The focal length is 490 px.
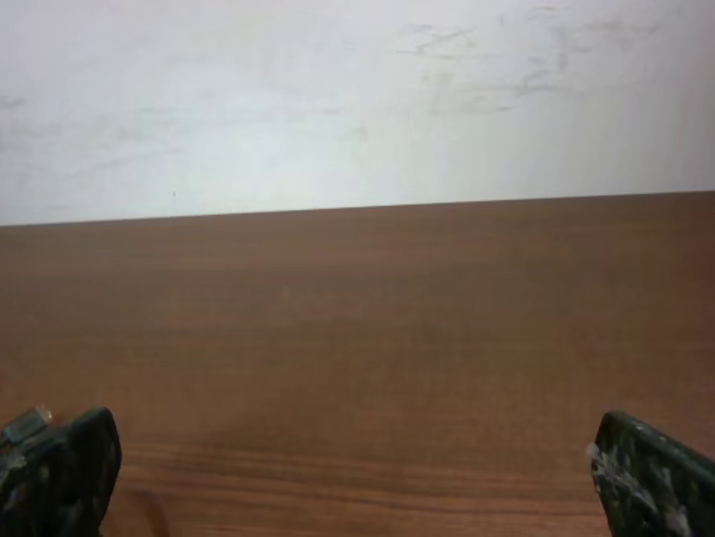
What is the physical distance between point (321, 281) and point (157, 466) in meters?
0.230

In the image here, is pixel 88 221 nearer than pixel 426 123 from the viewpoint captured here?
No

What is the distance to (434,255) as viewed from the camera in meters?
0.508

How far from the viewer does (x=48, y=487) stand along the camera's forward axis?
0.245 feet

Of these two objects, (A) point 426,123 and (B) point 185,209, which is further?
(B) point 185,209

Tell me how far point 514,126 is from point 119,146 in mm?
502

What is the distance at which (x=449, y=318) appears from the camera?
1.353 ft

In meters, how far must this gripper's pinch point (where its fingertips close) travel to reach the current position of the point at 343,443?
0.228

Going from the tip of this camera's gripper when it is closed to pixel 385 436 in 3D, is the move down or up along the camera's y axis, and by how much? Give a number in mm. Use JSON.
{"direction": "down", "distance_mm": 73}

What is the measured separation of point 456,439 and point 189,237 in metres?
0.437

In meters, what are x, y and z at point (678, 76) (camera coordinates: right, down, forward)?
(0.344, -0.205, 0.514)

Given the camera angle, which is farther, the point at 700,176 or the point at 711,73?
the point at 700,176

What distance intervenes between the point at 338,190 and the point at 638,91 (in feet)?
1.179

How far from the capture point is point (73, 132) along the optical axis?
632mm

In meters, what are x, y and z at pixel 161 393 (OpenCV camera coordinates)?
(-0.150, 0.095, 0.369)

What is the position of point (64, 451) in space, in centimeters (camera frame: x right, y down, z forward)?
(-4.8, 3.0, 7.8)

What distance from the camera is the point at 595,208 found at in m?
0.561

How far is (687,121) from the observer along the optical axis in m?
0.534

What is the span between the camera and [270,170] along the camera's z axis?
62.5 cm

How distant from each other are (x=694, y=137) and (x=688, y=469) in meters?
0.604

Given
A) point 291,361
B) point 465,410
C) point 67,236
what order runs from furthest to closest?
point 67,236
point 291,361
point 465,410

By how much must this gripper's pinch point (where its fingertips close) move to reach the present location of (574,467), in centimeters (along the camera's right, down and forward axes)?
(12.5, 8.0, 18.3)

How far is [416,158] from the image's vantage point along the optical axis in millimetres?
594

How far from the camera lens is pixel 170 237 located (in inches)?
24.32

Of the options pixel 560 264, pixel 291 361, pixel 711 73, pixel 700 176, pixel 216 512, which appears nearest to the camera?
pixel 216 512

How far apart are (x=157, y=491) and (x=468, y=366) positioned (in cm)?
22.4

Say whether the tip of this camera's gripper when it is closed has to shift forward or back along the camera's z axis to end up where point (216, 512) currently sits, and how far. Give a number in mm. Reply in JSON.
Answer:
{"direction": "forward", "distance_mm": 182}
